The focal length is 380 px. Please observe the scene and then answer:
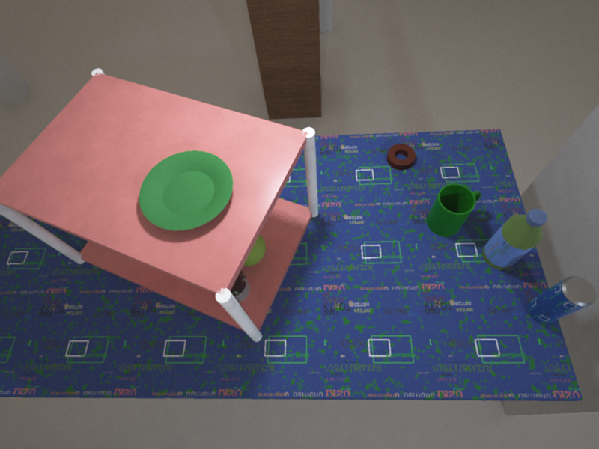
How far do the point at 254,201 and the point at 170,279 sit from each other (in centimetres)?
34.8

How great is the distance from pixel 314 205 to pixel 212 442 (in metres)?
1.112

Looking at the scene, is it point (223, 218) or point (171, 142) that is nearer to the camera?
point (223, 218)

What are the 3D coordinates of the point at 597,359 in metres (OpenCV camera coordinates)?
(0.730, 0.331, 0.931)

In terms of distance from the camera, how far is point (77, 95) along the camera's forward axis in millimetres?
725

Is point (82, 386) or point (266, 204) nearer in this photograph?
point (266, 204)

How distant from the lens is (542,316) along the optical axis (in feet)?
2.357

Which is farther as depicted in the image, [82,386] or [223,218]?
[82,386]

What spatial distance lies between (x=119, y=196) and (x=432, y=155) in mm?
717

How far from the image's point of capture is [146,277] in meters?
0.826

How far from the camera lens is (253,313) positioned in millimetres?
773

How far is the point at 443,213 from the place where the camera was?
772 mm

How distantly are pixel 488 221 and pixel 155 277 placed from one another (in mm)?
747

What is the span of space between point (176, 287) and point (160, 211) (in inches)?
11.13

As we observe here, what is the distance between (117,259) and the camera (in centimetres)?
85.1

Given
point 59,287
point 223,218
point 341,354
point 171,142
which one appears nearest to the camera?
point 223,218

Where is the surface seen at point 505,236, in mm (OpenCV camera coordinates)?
(387, 23, 713)

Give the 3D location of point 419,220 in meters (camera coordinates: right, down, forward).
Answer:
(0.274, -0.009, 0.865)

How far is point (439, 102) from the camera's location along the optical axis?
214.3 cm

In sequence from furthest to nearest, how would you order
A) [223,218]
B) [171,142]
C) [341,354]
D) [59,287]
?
[59,287] > [341,354] > [171,142] > [223,218]

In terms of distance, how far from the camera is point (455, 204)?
2.754 ft

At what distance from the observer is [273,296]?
2.599 ft

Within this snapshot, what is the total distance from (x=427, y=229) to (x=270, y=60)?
4.310ft
